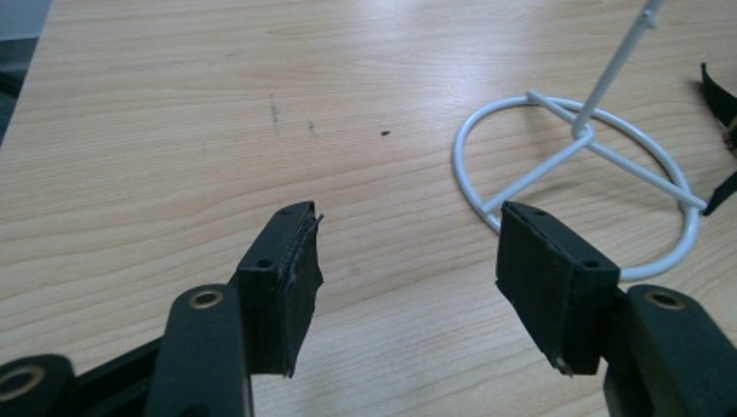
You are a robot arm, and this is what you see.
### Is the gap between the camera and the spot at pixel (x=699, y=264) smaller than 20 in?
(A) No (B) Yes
B

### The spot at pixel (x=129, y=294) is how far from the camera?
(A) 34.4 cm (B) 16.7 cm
B

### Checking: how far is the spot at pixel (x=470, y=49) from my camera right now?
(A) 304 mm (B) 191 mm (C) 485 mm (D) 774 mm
A

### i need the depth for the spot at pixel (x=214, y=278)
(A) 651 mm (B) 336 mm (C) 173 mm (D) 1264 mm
C

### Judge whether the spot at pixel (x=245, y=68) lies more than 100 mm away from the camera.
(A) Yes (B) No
A

